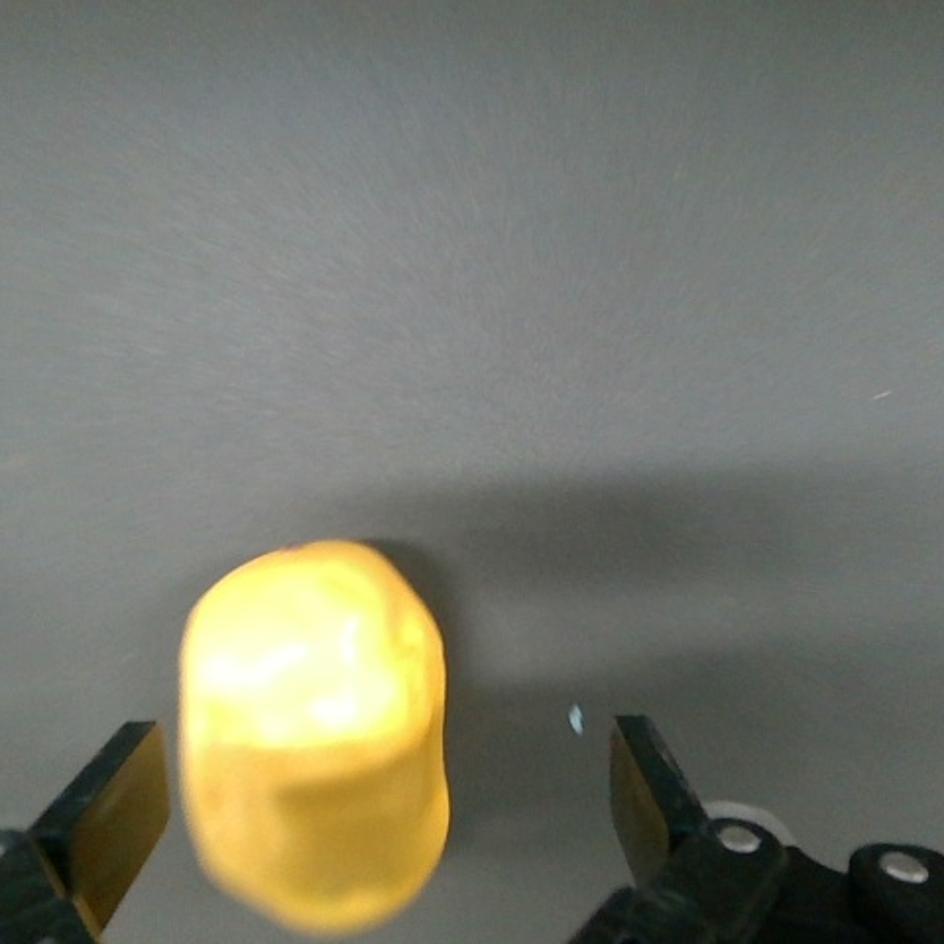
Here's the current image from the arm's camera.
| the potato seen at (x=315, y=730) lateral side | left |
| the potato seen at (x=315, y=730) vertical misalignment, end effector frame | up by 1.1 cm |
